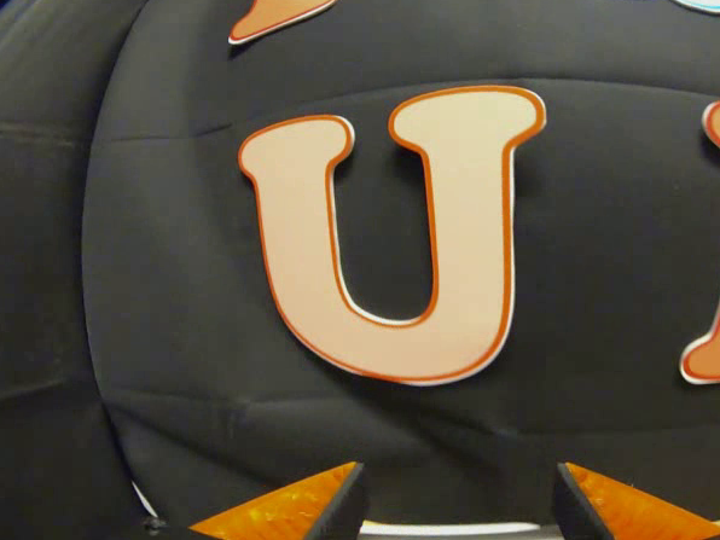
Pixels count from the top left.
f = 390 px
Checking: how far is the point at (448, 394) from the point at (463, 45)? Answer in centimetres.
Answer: 38.3 centimetres
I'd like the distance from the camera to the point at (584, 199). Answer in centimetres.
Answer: 27.0 centimetres
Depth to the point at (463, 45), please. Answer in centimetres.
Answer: 29.4 centimetres
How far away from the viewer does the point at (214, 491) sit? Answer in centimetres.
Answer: 53.4 centimetres
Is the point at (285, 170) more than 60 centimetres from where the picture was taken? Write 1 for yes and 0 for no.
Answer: 0
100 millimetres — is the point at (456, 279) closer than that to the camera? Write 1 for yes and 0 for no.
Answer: 0
